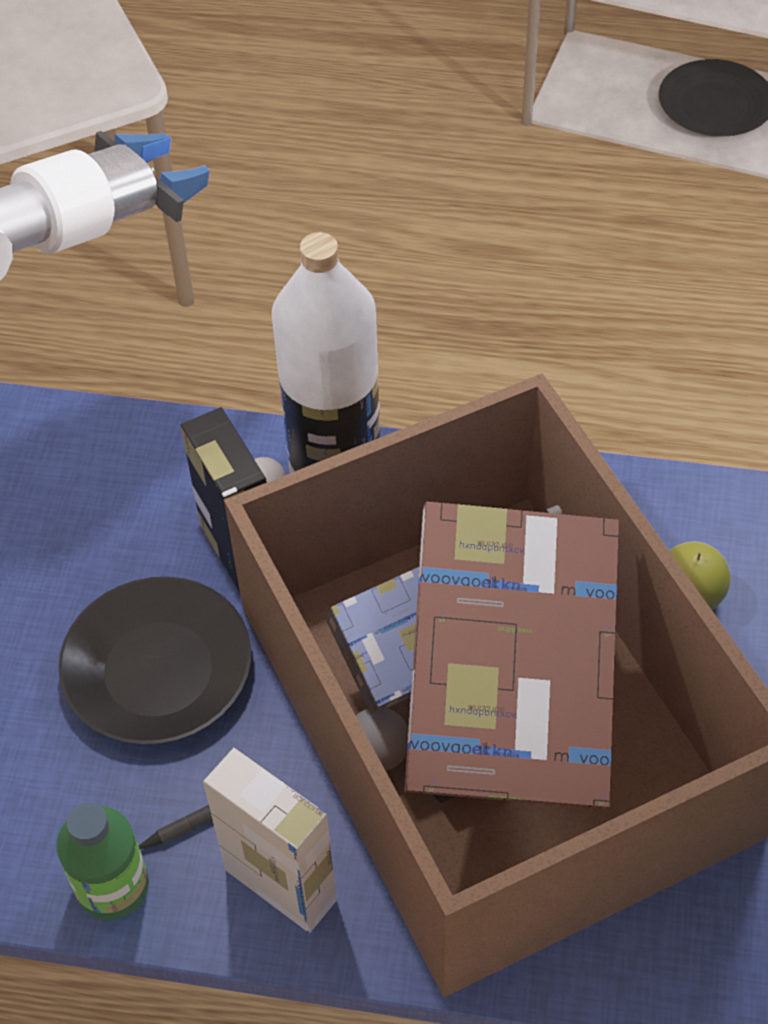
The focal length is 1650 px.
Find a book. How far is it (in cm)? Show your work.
Pixel: (513, 656)
Edges: (506, 800), (525, 511)
Size in pixels = √((525 − 506)² + (800 − 511)²) = 290 px
True size ≈ 23.0 cm
Distance = focal length × true size / size in pixels = 1650 × 23.0 / 290 = 130.9 cm
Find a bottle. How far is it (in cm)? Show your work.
Pixel: (326, 357)
Edges: (276, 356), (376, 344)
Size in pixels = √((376 − 276)² + (356 − 344)²) = 101 px
True size ≈ 8.6 cm
Distance = focal length × true size / size in pixels = 1650 × 8.6 / 101 = 140.5 cm
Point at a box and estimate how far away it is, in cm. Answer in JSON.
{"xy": [272, 839], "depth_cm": 120.5}
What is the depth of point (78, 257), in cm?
293.4
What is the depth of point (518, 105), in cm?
314.0
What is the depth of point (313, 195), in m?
3.012
